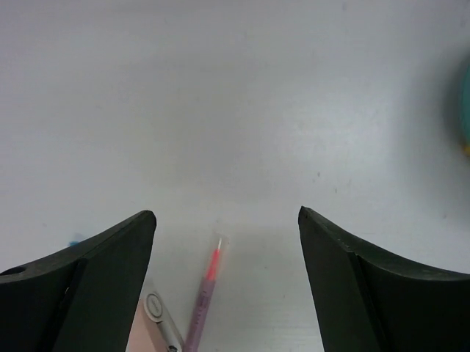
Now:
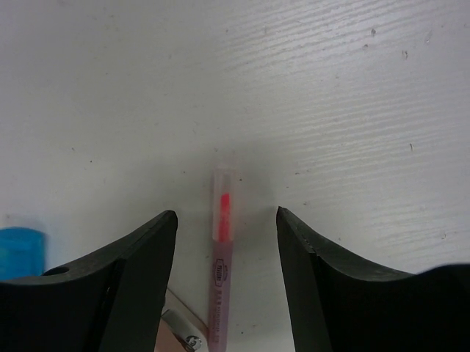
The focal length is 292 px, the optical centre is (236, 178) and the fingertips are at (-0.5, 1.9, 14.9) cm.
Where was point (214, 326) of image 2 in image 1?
[189, 341]
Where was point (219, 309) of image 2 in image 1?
[196, 327]
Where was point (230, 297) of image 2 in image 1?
[206, 321]
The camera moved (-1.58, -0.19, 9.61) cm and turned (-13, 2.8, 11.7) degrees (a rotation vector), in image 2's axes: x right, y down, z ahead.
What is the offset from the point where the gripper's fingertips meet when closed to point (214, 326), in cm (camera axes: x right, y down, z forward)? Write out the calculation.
Same point in image 1: (189, 341)
Lens distortion: small
Corrected for the turn = (189, 341) rotated by (13, -2.8, -11.7) degrees = (204, 270)
Disparity in y = 270 − 326 = -56 px
Pixels from centre = 270 − 178 = 92 px
Depth = (focal length × move down − pixels from centre × move ahead) ÷ disparity = (292 × (-0.19) − 92 × 9.61) ÷ (-56) = (-55.48 − 884.12) ÷ (-56) = -939.6 ÷ (-56) = 16.8 cm
Right of the camera ≈ -1.3 cm
Down from the camera ≈ 8.7 cm
From the fingertips = (right, down, depth) − fingertips = (-1.3, 8.7, 16.8) − (-0.5, 1.9, 14.9) = (-0.8, 6.8, 1.9) cm
Would the fingertips close on that exact spot? no
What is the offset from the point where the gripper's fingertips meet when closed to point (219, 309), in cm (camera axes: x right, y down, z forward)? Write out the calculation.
Same point in image 1: (196, 327)
Lens distortion: small
Corrected for the turn = (196, 327) rotated by (13, -2.8, -11.7) degrees = (208, 258)
Disparity in y = 258 − 309 = -51 px
Pixels from centre = 258 − 178 = 80 px
Depth = (focal length × move down − pixels from centre × move ahead) ÷ disparity = (292 × (-0.19) − 80 × 9.61) ÷ (-51) = (-55.48 − 768.8) ÷ (-51) = -824.28 ÷ (-51) = 16.2 cm
Right of the camera = (x − centre x) × depth ÷ focal length = (219 − 236) × 16.2 ÷ 292 = -0.9 cm
Down from the camera = (y − centre y) × depth ÷ focal length = (309 − 178) × 16.2 ÷ 292 = 7.3 cm
From the fingertips = (right, down, depth) − fingertips = (-0.9, 7.3, 16.2) − (-0.5, 1.9, 14.9) = (-0.4, 5.4, 1.3) cm
Would the fingertips close on that exact spot? no
